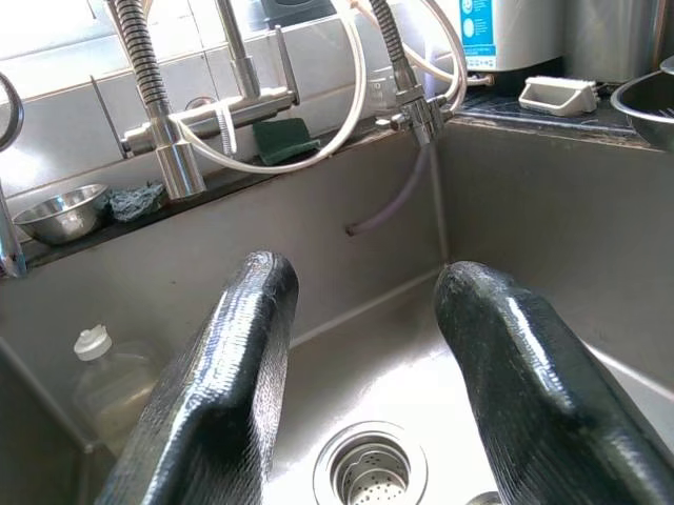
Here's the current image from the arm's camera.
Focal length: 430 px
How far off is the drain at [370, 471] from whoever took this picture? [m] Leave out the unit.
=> 0.411
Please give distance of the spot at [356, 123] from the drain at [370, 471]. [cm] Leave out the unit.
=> 37.5
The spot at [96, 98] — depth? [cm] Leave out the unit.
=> 41.5
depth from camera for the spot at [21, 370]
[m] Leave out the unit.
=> 0.414
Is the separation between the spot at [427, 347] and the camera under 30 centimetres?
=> No
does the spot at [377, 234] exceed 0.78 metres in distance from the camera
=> No
